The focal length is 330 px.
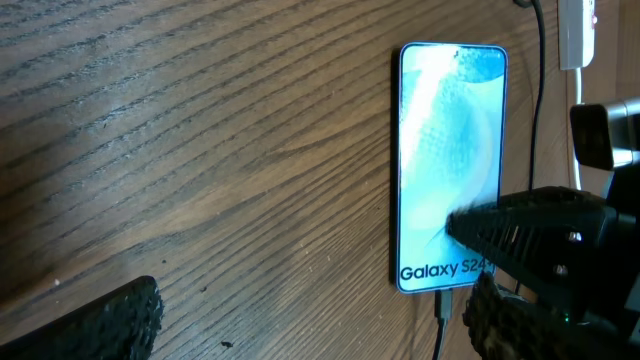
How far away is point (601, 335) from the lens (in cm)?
18.0

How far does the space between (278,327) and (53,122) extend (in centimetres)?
12.5

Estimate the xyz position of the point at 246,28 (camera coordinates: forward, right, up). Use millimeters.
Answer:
(134, -31, 63)

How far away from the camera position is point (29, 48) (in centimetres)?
9.2

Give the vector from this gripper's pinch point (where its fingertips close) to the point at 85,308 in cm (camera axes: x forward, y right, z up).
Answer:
(-2.4, -5.1, 0.6)

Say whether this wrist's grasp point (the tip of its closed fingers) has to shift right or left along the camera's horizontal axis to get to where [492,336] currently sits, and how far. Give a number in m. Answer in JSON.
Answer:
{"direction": "right", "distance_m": 0.047}

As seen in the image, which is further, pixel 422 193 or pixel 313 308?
pixel 422 193

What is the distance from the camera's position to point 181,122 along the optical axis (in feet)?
0.397

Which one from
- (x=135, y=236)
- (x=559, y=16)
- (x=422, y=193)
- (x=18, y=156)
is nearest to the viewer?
(x=18, y=156)

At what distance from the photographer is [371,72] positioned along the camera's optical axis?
0.186 meters

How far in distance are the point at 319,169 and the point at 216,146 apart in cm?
5.6

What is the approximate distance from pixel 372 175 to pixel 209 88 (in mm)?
106

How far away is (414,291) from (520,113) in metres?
0.244

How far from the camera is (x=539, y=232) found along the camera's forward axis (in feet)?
0.636

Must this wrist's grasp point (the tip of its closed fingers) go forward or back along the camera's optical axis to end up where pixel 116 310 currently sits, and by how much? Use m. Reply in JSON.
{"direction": "back", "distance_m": 0.020}

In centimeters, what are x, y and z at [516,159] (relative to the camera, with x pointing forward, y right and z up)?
(34.8, 21.1, 2.3)

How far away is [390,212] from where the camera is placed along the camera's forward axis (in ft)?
0.692

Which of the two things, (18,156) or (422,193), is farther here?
(422,193)

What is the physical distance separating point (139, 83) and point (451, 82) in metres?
0.172

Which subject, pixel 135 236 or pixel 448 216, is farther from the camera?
pixel 448 216

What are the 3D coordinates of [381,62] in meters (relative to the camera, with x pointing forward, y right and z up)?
(0.191, 0.036, 0.070)

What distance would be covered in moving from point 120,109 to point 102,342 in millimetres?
72

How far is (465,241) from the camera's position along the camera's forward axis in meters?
0.213

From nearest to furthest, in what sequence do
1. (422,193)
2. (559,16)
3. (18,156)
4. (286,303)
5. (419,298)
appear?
(18,156)
(286,303)
(422,193)
(419,298)
(559,16)

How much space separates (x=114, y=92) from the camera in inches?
4.18

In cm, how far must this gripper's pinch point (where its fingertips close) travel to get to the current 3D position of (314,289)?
8.1

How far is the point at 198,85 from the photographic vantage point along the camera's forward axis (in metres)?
0.124
